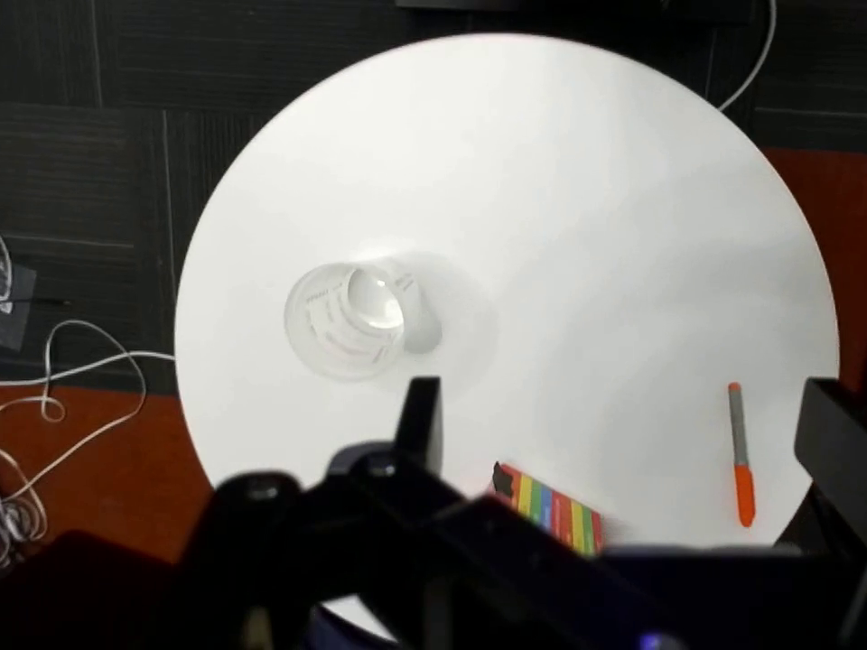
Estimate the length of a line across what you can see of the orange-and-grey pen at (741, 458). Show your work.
Physical span: about 13.8 cm
Edge pixels: (734, 382), (748, 526)
Span in pixels = sqrt((748 - 734)^2 + (526 - 382)^2) = 145 px
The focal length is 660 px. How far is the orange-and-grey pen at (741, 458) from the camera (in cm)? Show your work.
Distance from the camera = focal length * physical span / span in pixels = 660 * 13.8 / 145 = 62.8 cm
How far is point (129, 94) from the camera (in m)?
1.357
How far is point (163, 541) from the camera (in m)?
1.622
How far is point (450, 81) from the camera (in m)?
0.545
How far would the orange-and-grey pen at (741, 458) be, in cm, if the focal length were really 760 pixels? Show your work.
Distance from the camera = focal length * physical span / span in pixels = 760 * 13.8 / 145 = 72.3 cm
